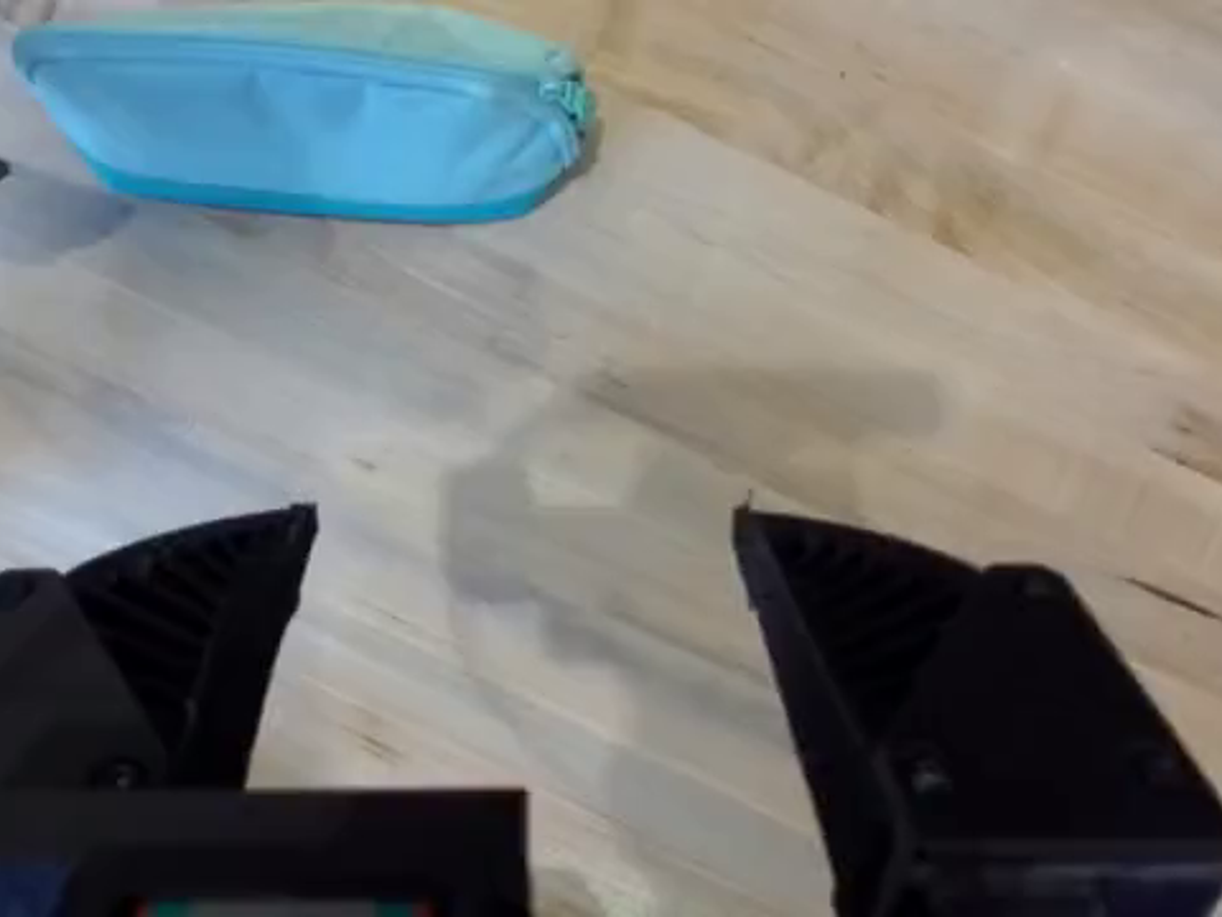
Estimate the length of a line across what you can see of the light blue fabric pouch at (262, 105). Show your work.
Physical size ~ 22.5 cm
Endpoints: (37, 94), (591, 122)
Size in pixels = sqrt((591 - 37)**2 + (122 - 94)**2) = 555 px
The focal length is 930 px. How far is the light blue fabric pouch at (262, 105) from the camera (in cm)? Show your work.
Distance = focal length * physical size / size in pixels = 930 * 22.5 / 555 = 37.7 cm
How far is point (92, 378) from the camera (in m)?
0.461
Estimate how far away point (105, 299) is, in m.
0.458
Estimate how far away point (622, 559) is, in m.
0.451
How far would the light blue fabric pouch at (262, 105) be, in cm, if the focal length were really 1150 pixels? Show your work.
Distance = focal length * physical size / size in pixels = 1150 * 22.5 / 555 = 46.6 cm
